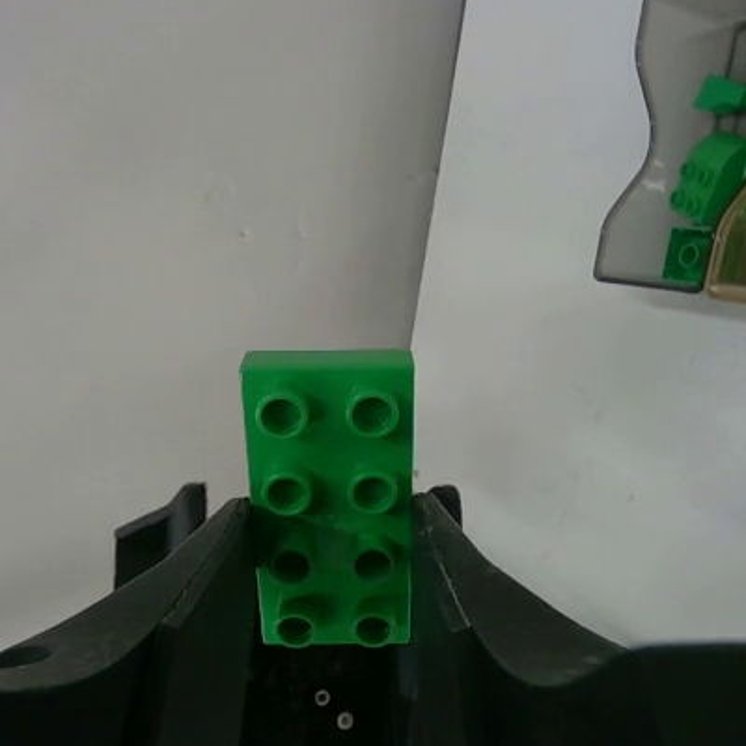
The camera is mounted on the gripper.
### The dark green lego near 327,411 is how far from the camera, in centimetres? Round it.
The depth of the dark green lego near 327,411 is 13 cm.

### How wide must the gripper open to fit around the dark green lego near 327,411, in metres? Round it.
The breadth of the dark green lego near 327,411 is about 0.03 m.

